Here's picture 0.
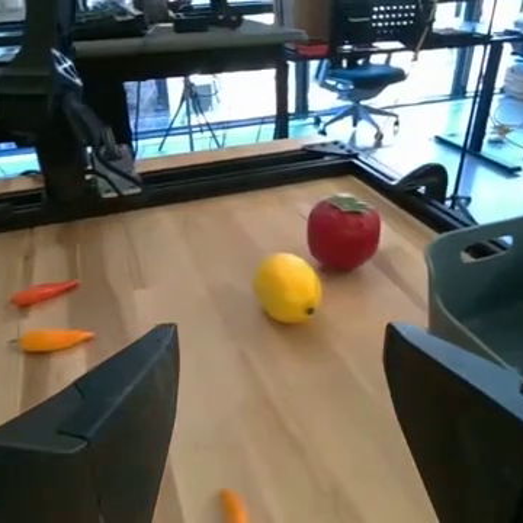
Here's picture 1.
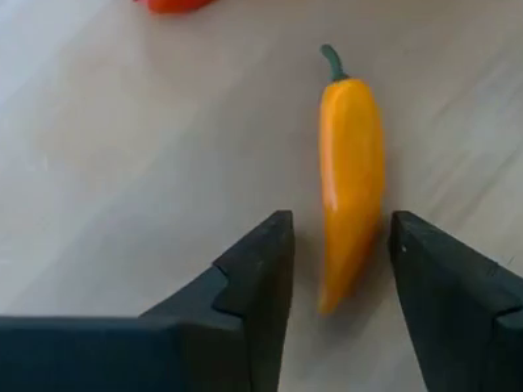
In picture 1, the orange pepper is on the right.
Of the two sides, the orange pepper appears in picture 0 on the left.
